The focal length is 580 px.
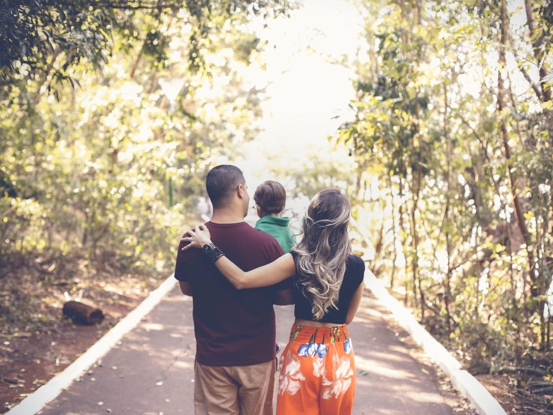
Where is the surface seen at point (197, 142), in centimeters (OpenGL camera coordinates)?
(-200, 165, -1482)

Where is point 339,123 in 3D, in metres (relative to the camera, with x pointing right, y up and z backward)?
(1.03, 1.37, -9.47)

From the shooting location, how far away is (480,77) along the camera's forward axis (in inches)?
295

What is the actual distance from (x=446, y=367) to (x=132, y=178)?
7945 mm

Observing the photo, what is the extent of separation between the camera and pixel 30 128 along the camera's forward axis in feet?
31.4

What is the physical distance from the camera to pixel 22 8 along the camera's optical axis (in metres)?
4.95

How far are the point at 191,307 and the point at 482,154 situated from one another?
6008 millimetres

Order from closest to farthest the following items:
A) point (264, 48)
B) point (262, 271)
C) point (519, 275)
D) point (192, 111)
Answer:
point (262, 271) → point (519, 275) → point (264, 48) → point (192, 111)

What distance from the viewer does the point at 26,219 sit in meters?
10.4

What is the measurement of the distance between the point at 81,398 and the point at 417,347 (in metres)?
4.63

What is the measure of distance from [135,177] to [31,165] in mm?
2392

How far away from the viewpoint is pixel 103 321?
948cm

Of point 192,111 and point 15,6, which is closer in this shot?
point 15,6

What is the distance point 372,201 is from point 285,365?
9976 millimetres

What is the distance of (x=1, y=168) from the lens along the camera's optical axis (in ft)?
30.5

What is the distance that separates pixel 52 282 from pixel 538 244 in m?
8.47

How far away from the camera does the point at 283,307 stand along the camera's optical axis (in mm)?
11414

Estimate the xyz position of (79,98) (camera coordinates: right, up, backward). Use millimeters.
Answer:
(-4148, 2292, -12275)

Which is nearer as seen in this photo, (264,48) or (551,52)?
(551,52)

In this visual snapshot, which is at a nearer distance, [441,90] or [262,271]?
[262,271]

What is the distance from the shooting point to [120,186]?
12008mm

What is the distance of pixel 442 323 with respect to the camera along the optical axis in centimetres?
881

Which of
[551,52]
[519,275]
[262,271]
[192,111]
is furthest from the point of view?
[192,111]
